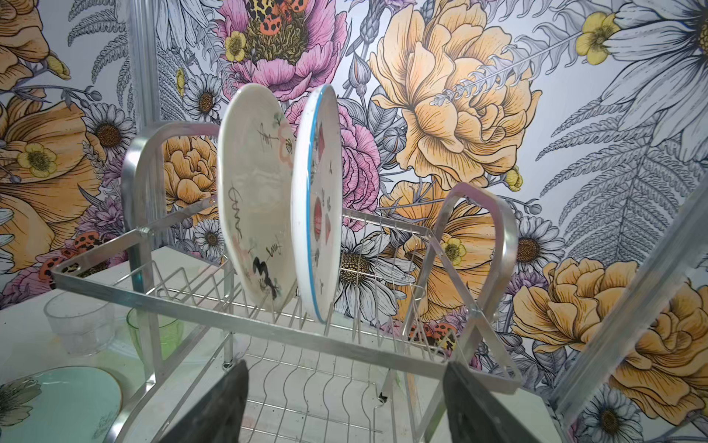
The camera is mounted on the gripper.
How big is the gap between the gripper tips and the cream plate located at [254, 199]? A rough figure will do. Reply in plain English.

18 centimeters, roughly.

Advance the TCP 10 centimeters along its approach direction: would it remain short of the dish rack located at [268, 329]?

no

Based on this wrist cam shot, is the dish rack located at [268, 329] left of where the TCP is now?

yes

